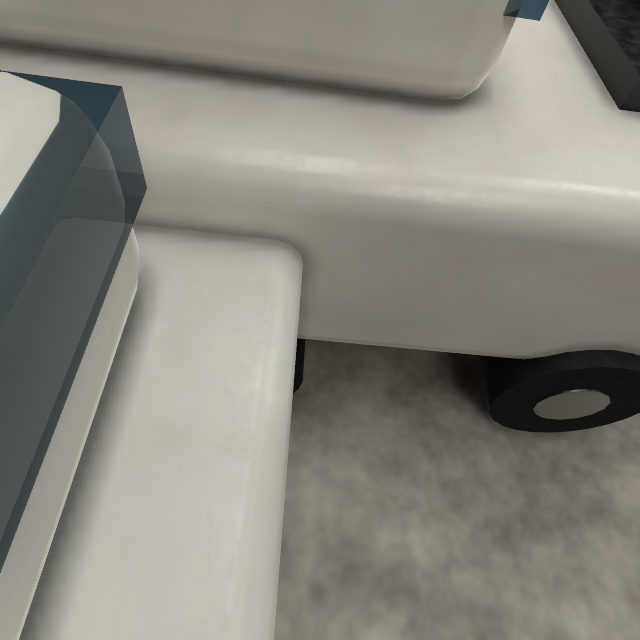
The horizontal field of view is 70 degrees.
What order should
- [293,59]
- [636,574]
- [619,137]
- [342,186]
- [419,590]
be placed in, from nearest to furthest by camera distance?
[342,186]
[293,59]
[619,137]
[419,590]
[636,574]

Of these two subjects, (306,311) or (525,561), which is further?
(525,561)

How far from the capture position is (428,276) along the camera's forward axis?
933 millimetres

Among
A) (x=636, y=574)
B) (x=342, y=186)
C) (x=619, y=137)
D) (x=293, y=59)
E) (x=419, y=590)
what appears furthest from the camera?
(x=636, y=574)

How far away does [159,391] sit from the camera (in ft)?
2.185

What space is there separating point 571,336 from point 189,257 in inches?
35.29

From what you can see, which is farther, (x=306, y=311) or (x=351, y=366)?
(x=351, y=366)

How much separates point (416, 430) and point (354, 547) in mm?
396

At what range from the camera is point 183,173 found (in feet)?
2.505

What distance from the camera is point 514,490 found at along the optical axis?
1.358 meters

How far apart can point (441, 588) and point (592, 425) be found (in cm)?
68.2

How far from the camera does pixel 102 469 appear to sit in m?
0.597

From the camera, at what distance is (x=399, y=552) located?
4.024 ft

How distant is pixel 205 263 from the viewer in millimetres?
809

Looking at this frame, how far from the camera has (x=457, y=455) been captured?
1.398 metres

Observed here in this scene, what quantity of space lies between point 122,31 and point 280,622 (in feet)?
4.289

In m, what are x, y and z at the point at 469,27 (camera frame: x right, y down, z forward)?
(0.255, -0.500, 0.779)

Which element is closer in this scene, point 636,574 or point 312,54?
point 312,54

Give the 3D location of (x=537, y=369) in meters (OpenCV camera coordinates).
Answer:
(0.561, 0.128, 1.175)

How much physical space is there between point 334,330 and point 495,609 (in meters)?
0.837

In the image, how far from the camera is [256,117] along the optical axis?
2.684ft

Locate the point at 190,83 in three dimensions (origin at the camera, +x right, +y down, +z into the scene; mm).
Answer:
(-243, -444, 854)

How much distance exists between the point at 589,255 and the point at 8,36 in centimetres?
115.0
